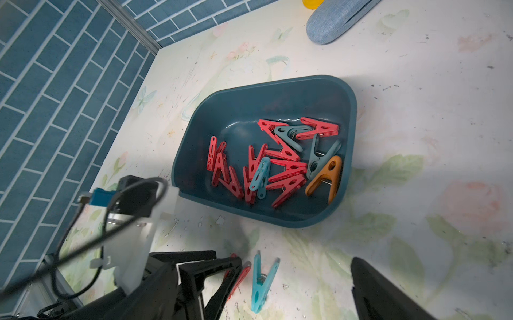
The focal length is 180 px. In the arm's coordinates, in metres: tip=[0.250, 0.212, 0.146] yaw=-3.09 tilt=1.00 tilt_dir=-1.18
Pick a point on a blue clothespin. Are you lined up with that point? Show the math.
Blue clothespin: at (262, 281)
Spot straight below the gripper: (315, 264)
Gap right in the picture ~ -0.065 m
Gap up in the picture ~ -0.019 m
Picture right, in the arm's axes = (cos(yaw), sin(yaw)) = (cos(-3.09), sin(-3.09)) = (-0.999, -0.052)
Picture up, in the arm's axes = (-sin(yaw), cos(yaw)) = (0.052, -0.999)
Move = gap right * picture right + gap up * picture up = -0.065 * (-0.999, -0.052) + (-0.019) * (0.052, -0.999) = (0.064, 0.022) m
New position = tip + move = (0.250, 0.212) + (0.064, 0.022) = (0.314, 0.234) m
Distance to move = sqrt(0.064**2 + 0.022**2) = 0.068 m
Lined up (within 0.02 m)? 0.068 >= 0.02, so no
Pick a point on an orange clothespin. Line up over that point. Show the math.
Orange clothespin: at (330, 172)
Spot straight below the gripper: (315, 264)
Gap right in the picture ~ 0.034 m
Gap up in the picture ~ 0.091 m
Picture right, in the arm's axes = (cos(yaw), sin(yaw)) = (cos(-3.09), sin(-3.09)) = (-0.999, -0.052)
Picture up, in the arm's axes = (-sin(yaw), cos(yaw)) = (0.052, -0.999)
Move = gap right * picture right + gap up * picture up = 0.034 * (-0.999, -0.052) + 0.091 * (0.052, -0.999) = (-0.029, -0.093) m
New position = tip + move = (0.250, 0.212) + (-0.029, -0.093) = (0.221, 0.119) m
Distance to move = sqrt((-0.029)**2 + (-0.093)**2) = 0.097 m
Lined up before the move (within 0.02 m)? 0.097 >= 0.02, so no
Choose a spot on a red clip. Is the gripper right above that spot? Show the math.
Red clip: at (326, 129)
Spot straight below the gripper: (315, 264)
Gap right in the picture ~ 0.038 m
Gap up in the picture ~ 0.152 m
Picture right, in the arm's axes = (cos(yaw), sin(yaw)) = (cos(-3.09), sin(-3.09)) = (-0.999, -0.052)
Picture up, in the arm's axes = (-sin(yaw), cos(yaw)) = (0.052, -0.999)
Move = gap right * picture right + gap up * picture up = 0.038 * (-0.999, -0.052) + 0.152 * (0.052, -0.999) = (-0.030, -0.154) m
New position = tip + move = (0.250, 0.212) + (-0.030, -0.154) = (0.220, 0.058) m
Distance to move = sqrt((-0.030)**2 + (-0.154)**2) = 0.157 m
Lined up (within 0.02 m)? 0.157 >= 0.02, so no
